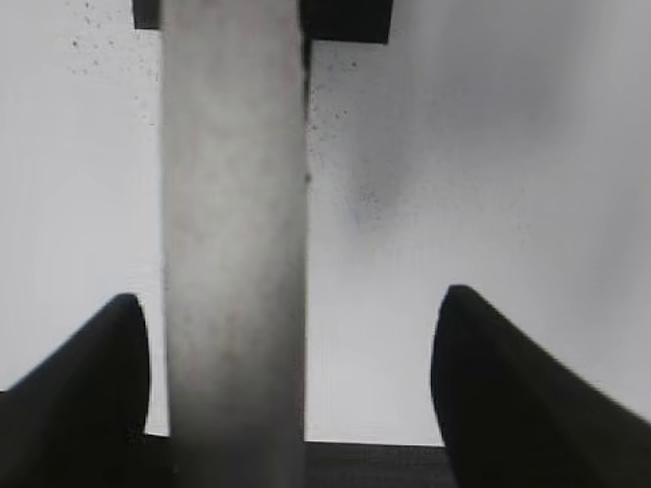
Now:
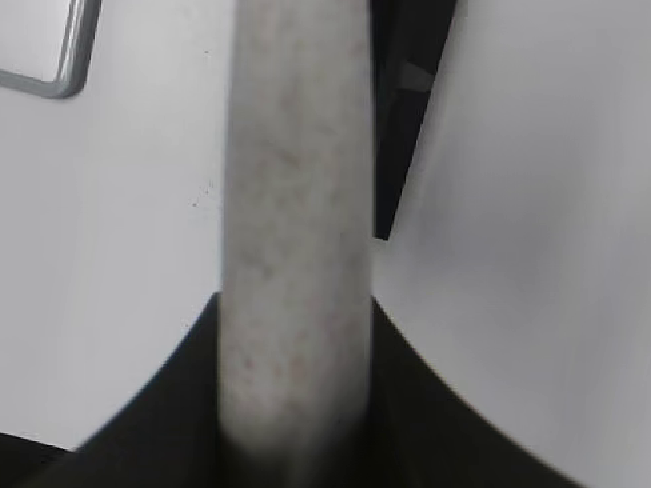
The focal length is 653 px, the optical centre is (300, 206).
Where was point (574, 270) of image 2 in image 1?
out of view
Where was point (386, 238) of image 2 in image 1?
[381, 40]
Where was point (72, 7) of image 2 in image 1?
out of view
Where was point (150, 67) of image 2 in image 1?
out of view
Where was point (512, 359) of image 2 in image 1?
[592, 182]
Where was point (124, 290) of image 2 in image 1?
[15, 190]
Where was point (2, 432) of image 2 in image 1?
out of view
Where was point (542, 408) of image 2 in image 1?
[635, 238]
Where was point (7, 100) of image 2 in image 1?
out of view
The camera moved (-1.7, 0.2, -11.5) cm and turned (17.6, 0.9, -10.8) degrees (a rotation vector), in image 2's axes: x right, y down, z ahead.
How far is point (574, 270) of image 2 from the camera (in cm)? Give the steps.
In image 1: out of view, so can't triangulate
Estimated depth ≈ 32.6 cm
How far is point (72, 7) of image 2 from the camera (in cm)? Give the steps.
In image 1: out of view, so can't triangulate
Estimated depth ≈ 30.5 cm
